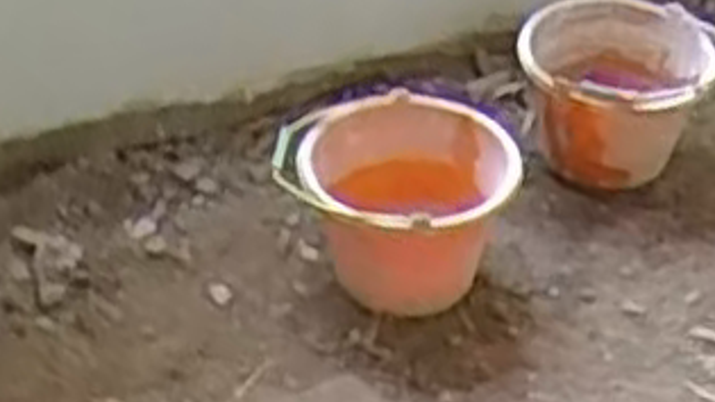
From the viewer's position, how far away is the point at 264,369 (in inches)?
72.58

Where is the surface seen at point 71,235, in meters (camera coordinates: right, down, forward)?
(-0.394, 0.047, 2.058)

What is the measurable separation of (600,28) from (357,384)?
2.224 ft

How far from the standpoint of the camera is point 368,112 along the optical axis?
192.3cm

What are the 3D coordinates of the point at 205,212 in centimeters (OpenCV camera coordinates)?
(-21.2, 1.6, 207.8)

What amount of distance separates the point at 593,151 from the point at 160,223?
0.61 meters

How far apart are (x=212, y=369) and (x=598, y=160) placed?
0.63 meters

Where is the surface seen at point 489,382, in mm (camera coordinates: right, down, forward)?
(163, 224, 1834)

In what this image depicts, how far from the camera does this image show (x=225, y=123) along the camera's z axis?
2.19 meters

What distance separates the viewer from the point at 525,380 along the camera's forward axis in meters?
1.83

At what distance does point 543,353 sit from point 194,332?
0.44 meters

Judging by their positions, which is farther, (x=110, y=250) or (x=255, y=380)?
(x=110, y=250)

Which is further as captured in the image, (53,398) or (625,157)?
(625,157)

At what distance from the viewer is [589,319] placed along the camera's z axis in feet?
6.32

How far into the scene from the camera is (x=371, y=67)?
2206mm

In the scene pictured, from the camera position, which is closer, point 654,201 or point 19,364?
point 19,364

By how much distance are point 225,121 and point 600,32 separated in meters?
0.56

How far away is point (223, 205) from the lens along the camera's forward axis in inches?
82.19

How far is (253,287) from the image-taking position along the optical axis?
1942 mm

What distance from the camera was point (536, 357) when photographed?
1872mm

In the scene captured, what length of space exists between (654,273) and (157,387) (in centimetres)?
67.3
